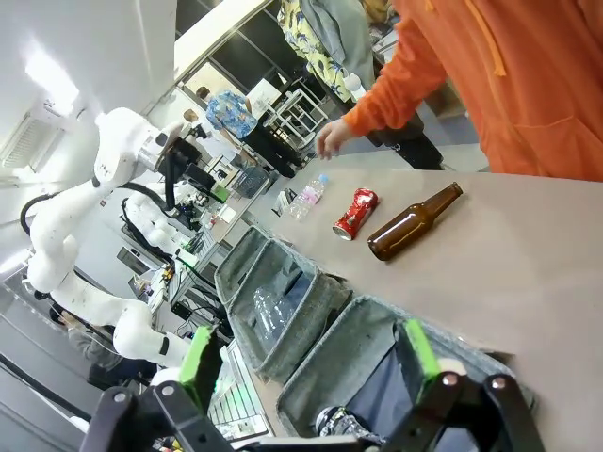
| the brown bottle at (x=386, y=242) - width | 53 mm |
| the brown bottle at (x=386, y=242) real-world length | 189 mm |
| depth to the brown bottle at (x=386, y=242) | 586 mm |
